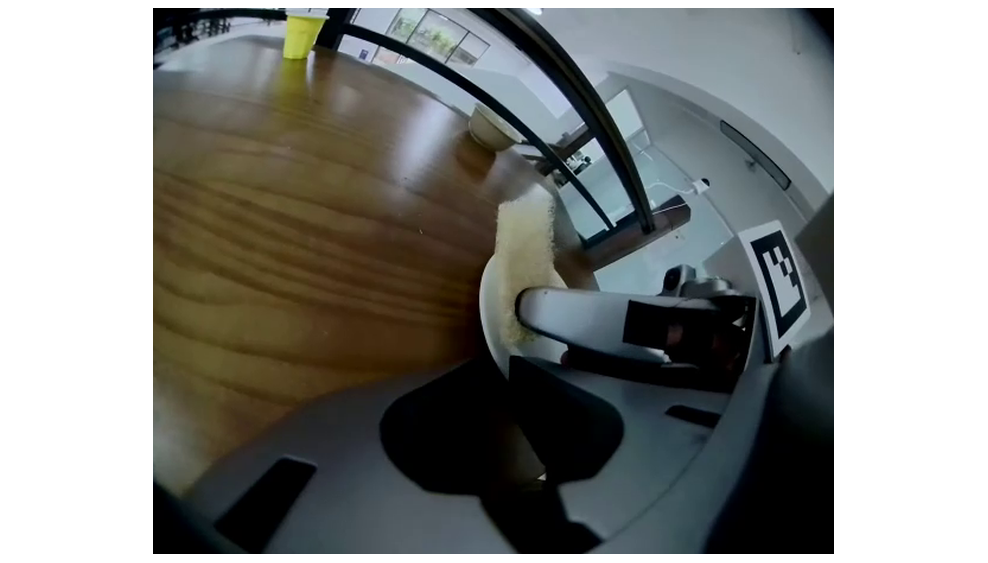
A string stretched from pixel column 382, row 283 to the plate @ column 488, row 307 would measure 3 inches.
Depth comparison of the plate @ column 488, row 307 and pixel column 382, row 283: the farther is the plate @ column 488, row 307.
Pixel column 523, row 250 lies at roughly 4 inches from the camera.
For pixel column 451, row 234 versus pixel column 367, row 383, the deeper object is pixel column 451, row 234.
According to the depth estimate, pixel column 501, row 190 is 10 inches from the camera.
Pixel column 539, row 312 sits 4 inches from the camera.
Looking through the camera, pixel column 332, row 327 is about 3 inches away.
